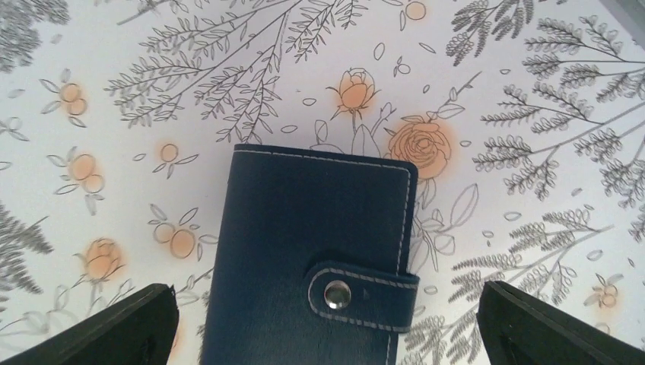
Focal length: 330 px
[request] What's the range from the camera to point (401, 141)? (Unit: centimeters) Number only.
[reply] 14.5
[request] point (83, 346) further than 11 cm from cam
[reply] No
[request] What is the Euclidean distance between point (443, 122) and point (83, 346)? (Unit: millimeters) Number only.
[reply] 142
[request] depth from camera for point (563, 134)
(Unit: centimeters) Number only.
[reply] 14.1
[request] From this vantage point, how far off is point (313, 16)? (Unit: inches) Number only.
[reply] 6.0
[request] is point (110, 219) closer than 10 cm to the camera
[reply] No
